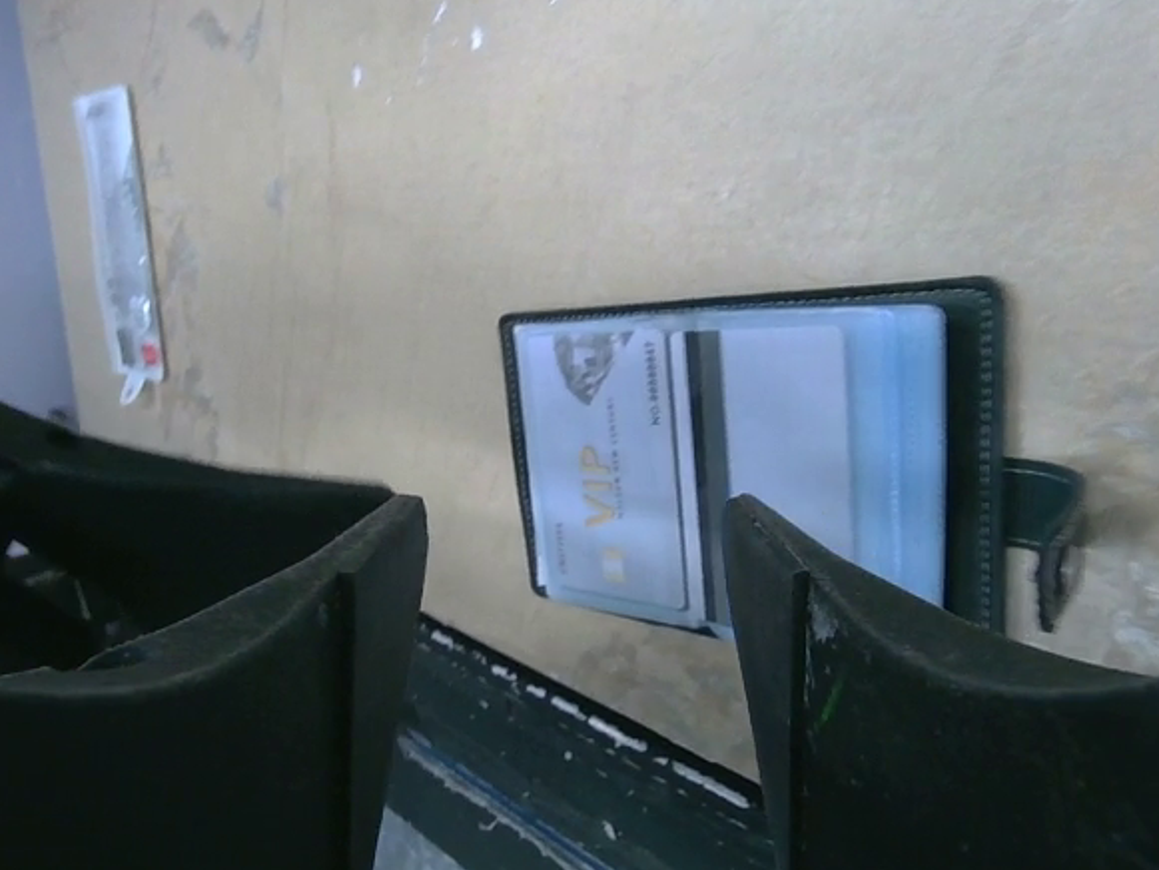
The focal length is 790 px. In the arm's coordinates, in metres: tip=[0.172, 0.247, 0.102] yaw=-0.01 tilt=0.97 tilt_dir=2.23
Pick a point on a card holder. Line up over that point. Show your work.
Card holder: at (848, 408)
Going straight down, the gripper lands at: (772, 449)
Error right in the picture ≈ 0.021 m
Error up in the picture ≈ 0.014 m
Picture right, in the arm's axes = (cos(yaw), sin(yaw)) = (cos(-0.01), sin(-0.01)) = (1.000, -0.010)
Picture up, in the arm's axes = (-sin(yaw), cos(yaw)) = (0.010, 1.000)
Move = error right × picture right + error up × picture up = 0.021 × (1.000, -0.010) + 0.014 × (0.010, 1.000) = (0.021, 0.014) m
Target = tip + move = (0.172, 0.247) + (0.021, 0.014) = (0.193, 0.261) m
Distance to move = √(0.021² + 0.014²) = 0.025 m
Lined up before the move (within 0.02 m)? 0.025 ≥ 0.02, so no
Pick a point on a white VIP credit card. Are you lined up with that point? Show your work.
White VIP credit card: at (599, 418)
Going straight down, the gripper lands at: (772, 449)
Error right in the picture ≈ -0.061 m
Error up in the picture ≈ 0.001 m
Picture right, in the arm's axes = (cos(yaw), sin(yaw)) = (cos(-0.01), sin(-0.01)) = (1.000, -0.010)
Picture up, in the arm's axes = (-sin(yaw), cos(yaw)) = (0.010, 1.000)
Move = error right × picture right + error up × picture up = -0.061 × (1.000, -0.010) + 0.001 × (0.010, 1.000) = (-0.061, 0.002) m
Target = tip + move = (0.172, 0.247) + (-0.061, 0.002) = (0.111, 0.249) m
Distance to move = √((-0.061)² + 0.002²) = 0.061 m
Lined up (within 0.02 m)? 0.061 ≥ 0.02, so no
